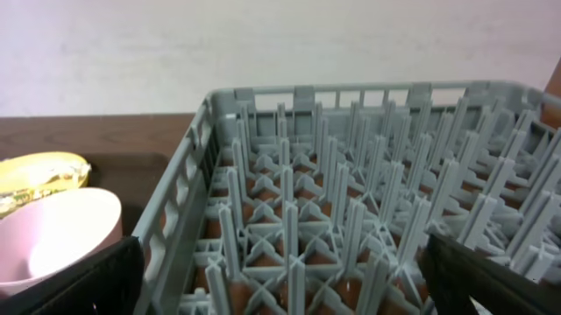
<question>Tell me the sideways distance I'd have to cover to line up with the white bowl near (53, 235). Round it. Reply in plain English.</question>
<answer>Taken left-right from the claw, the white bowl near (53, 235) is located 25 cm to the left.</answer>
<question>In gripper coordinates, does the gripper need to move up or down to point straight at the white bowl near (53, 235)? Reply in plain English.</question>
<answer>To aim directly at the white bowl near (53, 235), the end effector must shift, in its own frame, down.</answer>
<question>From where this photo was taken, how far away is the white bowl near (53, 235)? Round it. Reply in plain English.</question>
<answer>The estimated depth of the white bowl near (53, 235) from the camera is 31 cm.</answer>
